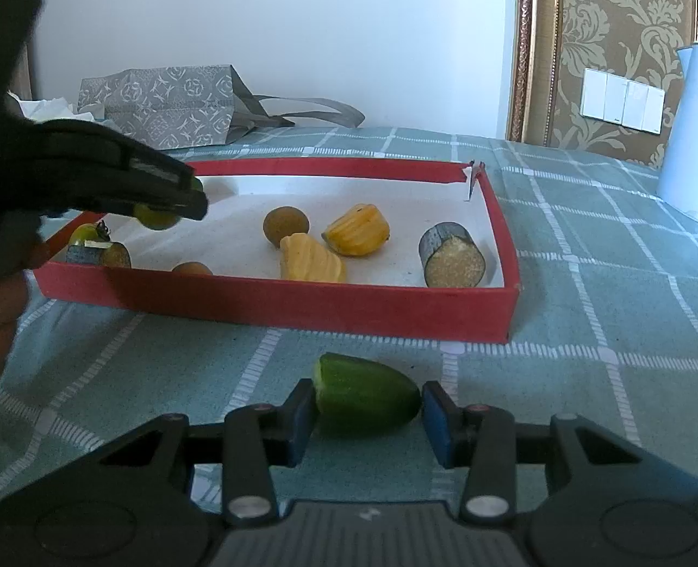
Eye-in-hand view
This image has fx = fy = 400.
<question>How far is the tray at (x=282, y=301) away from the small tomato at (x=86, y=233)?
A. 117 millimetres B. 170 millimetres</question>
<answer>B</answer>
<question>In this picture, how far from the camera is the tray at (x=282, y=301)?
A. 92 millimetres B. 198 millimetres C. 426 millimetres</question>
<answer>B</answer>
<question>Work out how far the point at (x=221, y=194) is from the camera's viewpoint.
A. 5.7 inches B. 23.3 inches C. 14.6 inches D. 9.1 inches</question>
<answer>C</answer>
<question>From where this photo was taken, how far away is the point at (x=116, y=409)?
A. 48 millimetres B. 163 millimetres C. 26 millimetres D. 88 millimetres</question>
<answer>B</answer>
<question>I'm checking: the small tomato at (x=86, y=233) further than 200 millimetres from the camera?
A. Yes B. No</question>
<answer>A</answer>
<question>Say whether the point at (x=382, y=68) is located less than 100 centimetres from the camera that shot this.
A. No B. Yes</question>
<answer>B</answer>
